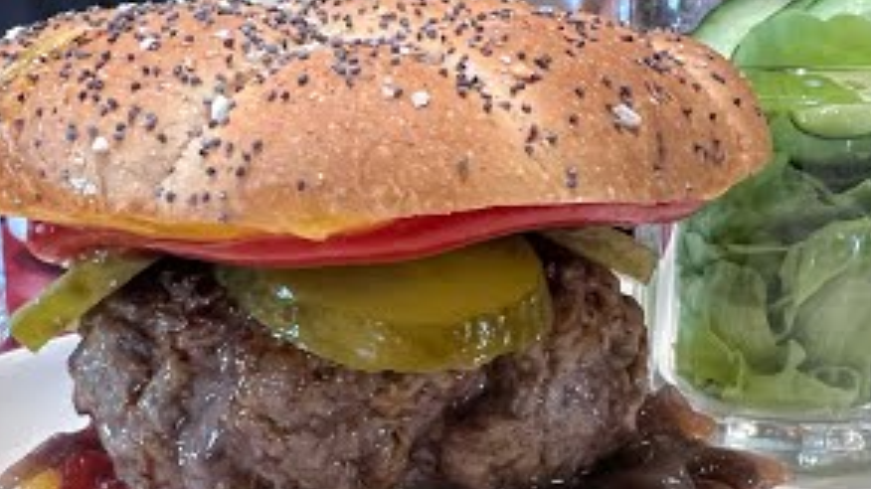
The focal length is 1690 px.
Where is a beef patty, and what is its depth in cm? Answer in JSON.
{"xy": [341, 418], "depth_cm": 24.5}
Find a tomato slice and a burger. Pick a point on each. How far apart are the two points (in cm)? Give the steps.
Tomato slice: pixel (356, 245), depth ≈ 23.0 cm
Burger: pixel (365, 347), depth ≈ 23.6 cm
Gap in the image plane ≈ 1.4 cm
Depth gap = 23.6 - 23.0 = 0.6 cm
Straight-line distance = √(gap in the image plane² + depth gap²) = √(1.4² + 0.6²) = 1.5 cm
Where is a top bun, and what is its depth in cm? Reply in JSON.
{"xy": [335, 114], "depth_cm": 22.6}
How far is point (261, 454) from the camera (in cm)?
24.6
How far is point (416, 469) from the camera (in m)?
0.257
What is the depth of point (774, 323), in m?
0.320
